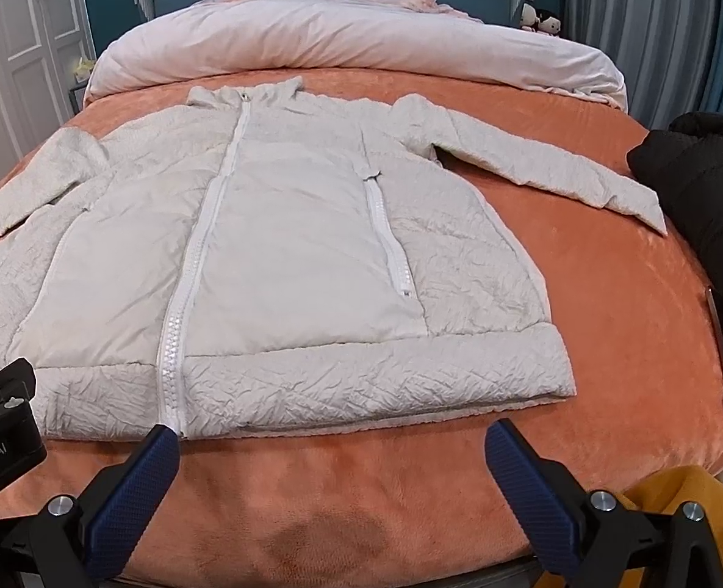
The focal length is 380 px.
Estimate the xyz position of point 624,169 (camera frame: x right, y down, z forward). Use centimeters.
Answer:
(49.7, -23.7, 55.0)

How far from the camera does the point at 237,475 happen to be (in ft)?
0.61

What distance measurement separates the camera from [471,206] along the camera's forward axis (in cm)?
32.3

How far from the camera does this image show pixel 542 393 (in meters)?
0.20

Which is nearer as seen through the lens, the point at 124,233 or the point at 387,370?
the point at 387,370

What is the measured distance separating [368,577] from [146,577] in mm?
125

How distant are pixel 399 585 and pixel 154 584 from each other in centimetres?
14.0

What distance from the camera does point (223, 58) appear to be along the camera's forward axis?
0.84m

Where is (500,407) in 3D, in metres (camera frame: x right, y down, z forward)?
(0.087, 0.069, 0.214)

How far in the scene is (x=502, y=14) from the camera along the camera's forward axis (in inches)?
56.11

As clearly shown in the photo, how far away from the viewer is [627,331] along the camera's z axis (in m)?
0.28

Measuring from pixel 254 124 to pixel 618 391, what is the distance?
0.55 meters

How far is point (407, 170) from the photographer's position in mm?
376

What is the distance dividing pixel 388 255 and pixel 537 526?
0.685ft

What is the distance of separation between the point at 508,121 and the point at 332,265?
23.45 inches

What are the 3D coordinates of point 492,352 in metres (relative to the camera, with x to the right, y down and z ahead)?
(0.075, 0.032, 0.203)

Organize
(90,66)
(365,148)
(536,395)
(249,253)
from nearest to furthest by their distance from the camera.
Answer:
(536,395) → (249,253) → (365,148) → (90,66)

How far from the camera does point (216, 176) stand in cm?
34.7

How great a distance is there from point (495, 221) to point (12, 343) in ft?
1.35

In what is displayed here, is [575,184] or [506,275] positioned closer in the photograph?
[506,275]

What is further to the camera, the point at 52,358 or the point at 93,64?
the point at 93,64

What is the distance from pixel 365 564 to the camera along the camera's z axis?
0.516 feet

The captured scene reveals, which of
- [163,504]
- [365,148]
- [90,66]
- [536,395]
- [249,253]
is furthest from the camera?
[90,66]
